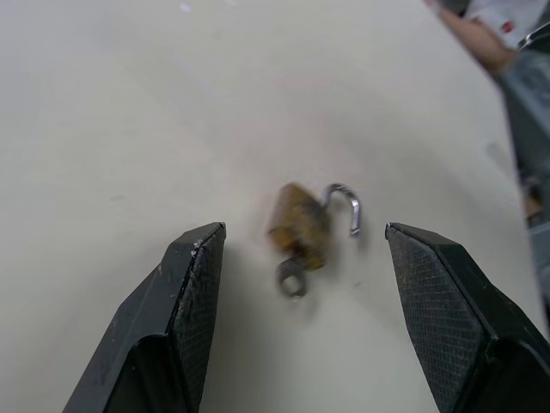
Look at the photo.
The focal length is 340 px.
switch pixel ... Not in the image
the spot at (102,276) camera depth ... 8.3 centimeters
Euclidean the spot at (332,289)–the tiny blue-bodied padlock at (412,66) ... Not in the image
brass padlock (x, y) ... (299,226)
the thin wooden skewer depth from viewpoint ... No thin wooden skewer in view
